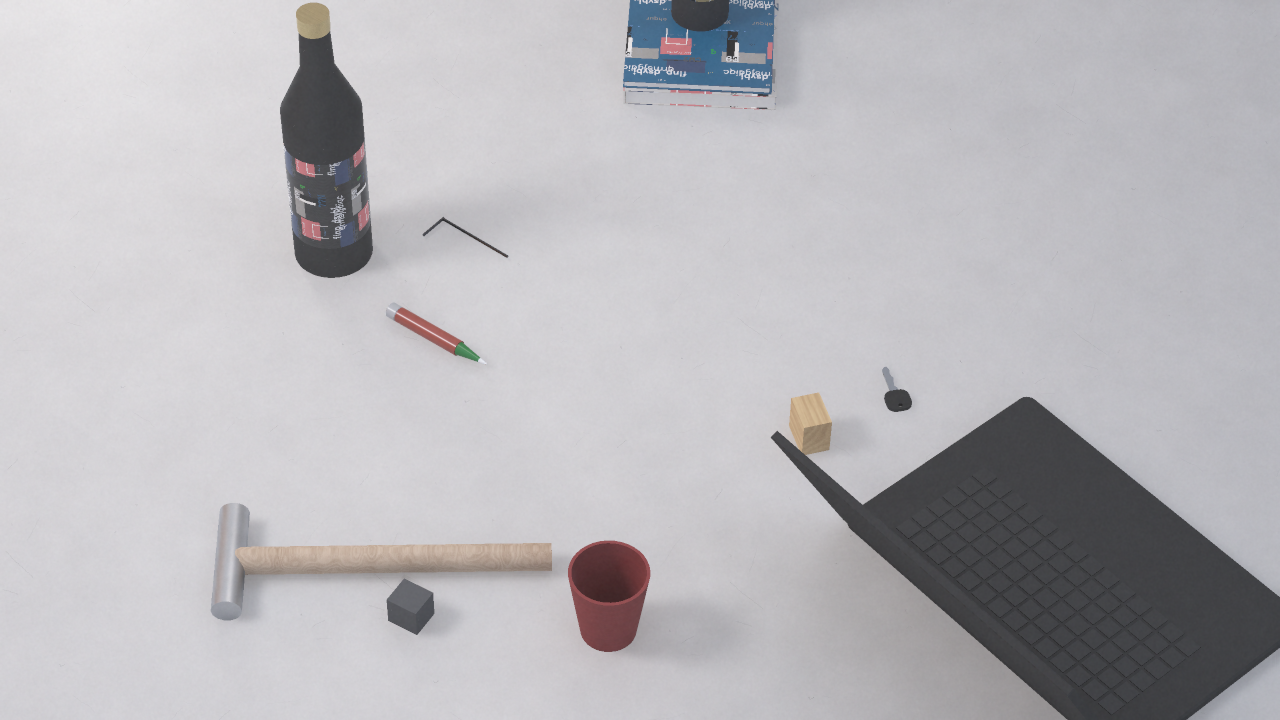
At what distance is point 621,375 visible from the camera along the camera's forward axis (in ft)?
8.883

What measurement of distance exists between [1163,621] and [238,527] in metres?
0.811

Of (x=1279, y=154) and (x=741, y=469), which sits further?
(x=1279, y=154)

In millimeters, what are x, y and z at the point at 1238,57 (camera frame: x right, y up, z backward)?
(625, 316, -3023)

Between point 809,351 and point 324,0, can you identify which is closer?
point 809,351

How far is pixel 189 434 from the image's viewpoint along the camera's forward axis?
8.695ft

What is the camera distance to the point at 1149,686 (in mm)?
2460

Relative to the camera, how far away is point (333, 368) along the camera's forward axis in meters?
2.708

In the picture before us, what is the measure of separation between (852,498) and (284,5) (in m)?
1.013

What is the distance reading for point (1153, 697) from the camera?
8.046 ft

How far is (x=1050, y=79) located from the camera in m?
2.995

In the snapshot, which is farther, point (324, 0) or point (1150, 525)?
point (324, 0)

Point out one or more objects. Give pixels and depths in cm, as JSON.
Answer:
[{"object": "laptop", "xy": [1066, 569], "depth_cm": 254.3}, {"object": "marker", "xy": [431, 332], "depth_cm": 272.1}]

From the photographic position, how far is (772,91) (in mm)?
2949

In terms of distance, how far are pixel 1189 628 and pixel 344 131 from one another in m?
0.881

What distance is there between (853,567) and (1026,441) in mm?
215

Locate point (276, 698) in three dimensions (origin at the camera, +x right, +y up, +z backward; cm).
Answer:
(-30.8, -28.7, -245.2)

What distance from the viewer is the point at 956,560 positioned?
8.359 feet
